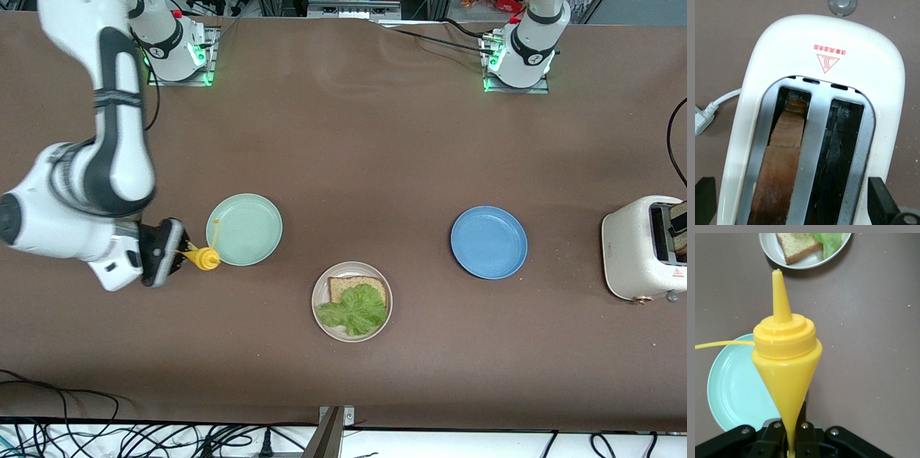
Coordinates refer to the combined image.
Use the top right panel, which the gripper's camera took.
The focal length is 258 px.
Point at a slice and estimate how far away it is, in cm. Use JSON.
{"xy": [783, 169], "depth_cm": 13.3}
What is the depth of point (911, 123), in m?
0.354
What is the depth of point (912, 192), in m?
0.357
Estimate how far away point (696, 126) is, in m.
0.337
